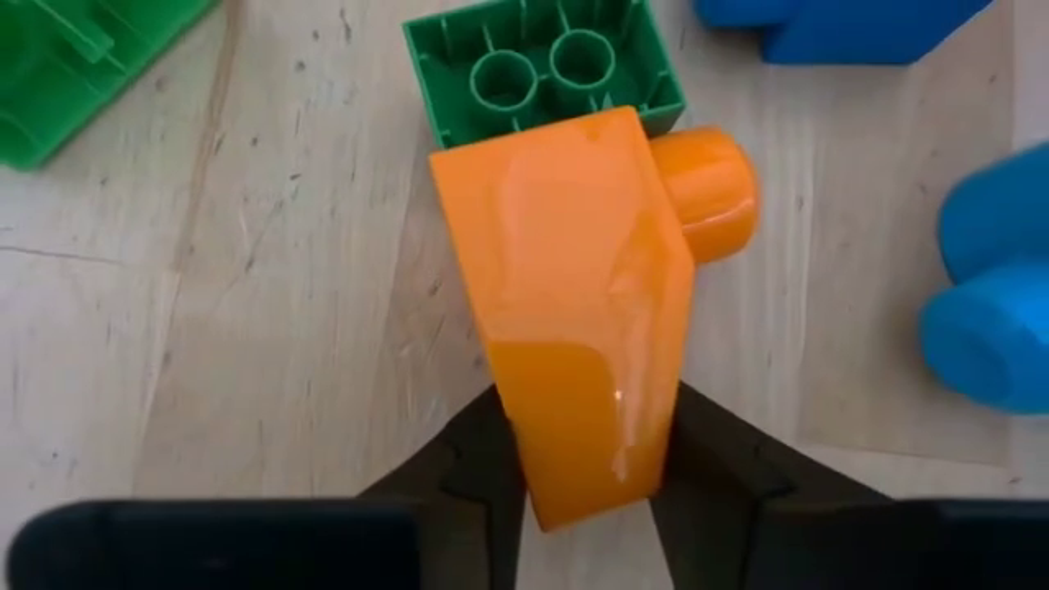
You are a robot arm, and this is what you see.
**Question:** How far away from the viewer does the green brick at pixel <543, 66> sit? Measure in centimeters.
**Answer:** around 10.5 cm

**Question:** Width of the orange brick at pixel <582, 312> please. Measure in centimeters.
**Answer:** around 3.3 cm

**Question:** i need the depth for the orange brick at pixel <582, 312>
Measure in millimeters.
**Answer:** around 78 mm

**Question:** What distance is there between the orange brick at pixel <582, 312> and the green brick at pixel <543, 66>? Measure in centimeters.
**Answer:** around 5.5 cm

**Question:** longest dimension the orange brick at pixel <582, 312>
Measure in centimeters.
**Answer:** around 5.9 cm

